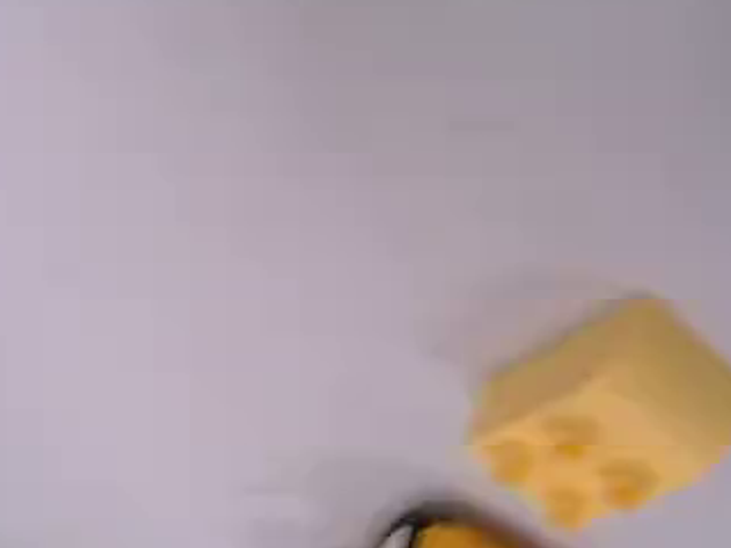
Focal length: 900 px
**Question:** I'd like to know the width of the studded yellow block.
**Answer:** 49 millimetres.

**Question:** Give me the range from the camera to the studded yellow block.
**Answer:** 161 millimetres.

